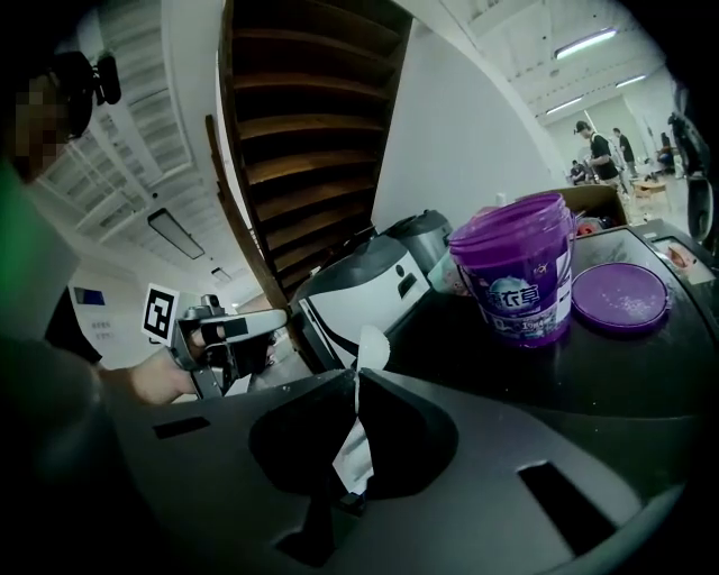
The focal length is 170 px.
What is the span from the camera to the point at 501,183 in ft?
2.851

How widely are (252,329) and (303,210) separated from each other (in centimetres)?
137.8

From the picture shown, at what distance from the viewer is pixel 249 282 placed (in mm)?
4112

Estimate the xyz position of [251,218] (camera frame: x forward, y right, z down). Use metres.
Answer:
(1.029, -0.748, -0.476)

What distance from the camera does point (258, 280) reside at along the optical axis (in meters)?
1.451

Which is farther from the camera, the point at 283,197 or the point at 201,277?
the point at 201,277

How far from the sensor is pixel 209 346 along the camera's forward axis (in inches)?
6.16

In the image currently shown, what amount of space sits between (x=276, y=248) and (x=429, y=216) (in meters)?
1.242

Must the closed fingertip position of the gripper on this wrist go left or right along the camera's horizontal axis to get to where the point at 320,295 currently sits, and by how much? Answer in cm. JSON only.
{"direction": "left", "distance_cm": 13.5}

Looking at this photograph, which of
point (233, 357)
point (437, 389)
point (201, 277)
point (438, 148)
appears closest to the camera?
point (437, 389)

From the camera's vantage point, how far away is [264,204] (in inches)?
42.40

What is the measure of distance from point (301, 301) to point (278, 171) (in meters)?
0.889

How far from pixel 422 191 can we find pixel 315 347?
4.932ft

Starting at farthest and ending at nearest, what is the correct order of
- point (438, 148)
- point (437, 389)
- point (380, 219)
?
point (380, 219) → point (438, 148) → point (437, 389)

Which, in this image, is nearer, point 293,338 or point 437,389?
point 437,389

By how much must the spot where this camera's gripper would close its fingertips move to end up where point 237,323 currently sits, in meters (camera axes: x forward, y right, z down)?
(0.059, -0.128, -0.010)

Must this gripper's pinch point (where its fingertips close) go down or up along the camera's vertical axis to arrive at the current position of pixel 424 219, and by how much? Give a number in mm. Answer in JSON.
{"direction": "up", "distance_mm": 508}

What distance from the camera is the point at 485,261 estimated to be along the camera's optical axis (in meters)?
0.161

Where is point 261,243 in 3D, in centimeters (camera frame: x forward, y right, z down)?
(121.3, -76.2, -34.0)

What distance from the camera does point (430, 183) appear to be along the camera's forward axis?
1.242 meters

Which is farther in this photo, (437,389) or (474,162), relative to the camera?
(474,162)

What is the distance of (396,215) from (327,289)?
54.97 inches

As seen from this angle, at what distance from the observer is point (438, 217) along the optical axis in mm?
1116

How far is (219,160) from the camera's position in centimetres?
87.4

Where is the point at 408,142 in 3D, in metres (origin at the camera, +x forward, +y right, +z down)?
(1.143, 0.429, -1.219)

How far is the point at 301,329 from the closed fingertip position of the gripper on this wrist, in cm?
91.7

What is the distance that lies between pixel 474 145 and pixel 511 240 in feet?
4.500
